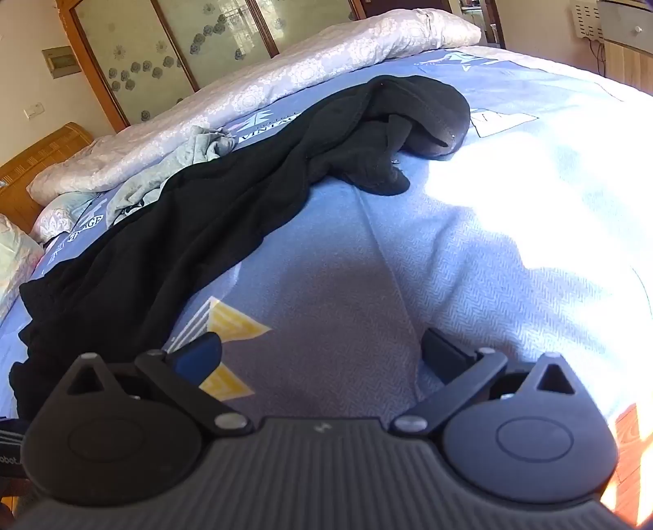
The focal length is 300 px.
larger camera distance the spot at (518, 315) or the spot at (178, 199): the spot at (178, 199)
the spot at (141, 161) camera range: 81.6cm
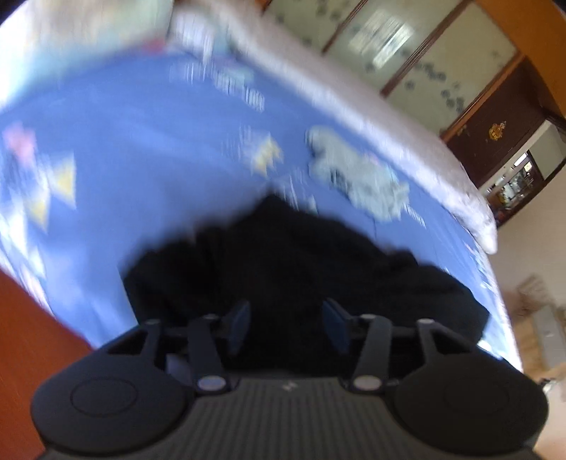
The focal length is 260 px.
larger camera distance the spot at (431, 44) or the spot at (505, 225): the spot at (505, 225)
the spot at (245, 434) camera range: 4.4cm
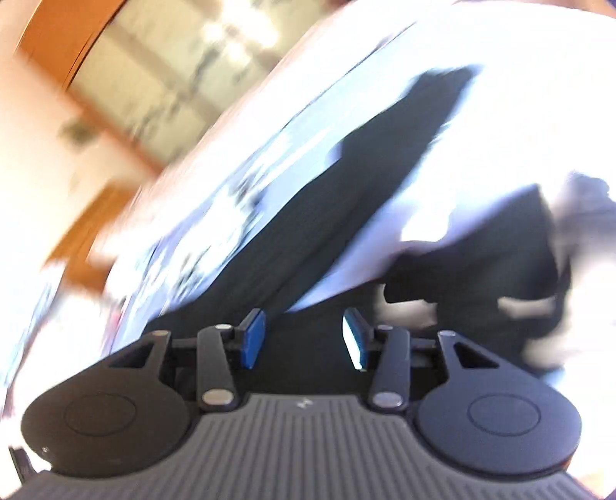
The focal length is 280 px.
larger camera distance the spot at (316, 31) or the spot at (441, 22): the spot at (316, 31)
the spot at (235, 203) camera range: 53.2cm
